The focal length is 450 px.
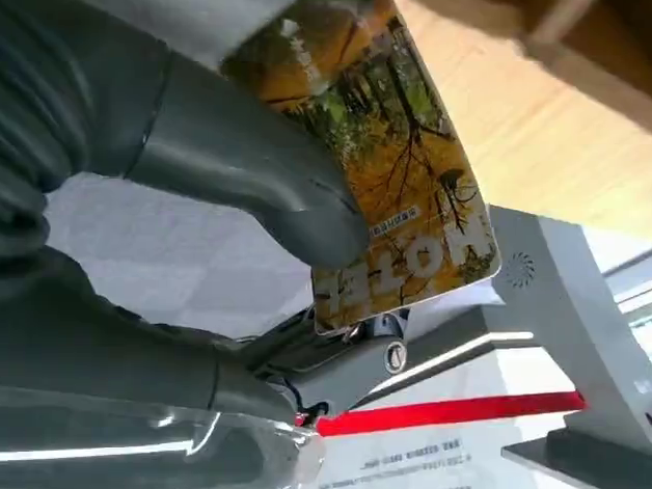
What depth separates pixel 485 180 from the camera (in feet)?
0.841

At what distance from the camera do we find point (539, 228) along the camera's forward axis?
100.6 centimetres

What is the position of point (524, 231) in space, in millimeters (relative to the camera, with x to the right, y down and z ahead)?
(481, -33, 1046)

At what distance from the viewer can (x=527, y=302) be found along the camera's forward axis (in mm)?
1045

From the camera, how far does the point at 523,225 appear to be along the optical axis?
1.046 m

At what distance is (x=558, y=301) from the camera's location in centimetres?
97.1

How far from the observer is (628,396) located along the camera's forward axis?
858mm

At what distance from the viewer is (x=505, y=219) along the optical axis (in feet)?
3.607

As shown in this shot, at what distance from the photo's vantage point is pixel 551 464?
874mm

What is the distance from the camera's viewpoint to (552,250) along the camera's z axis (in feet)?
3.244
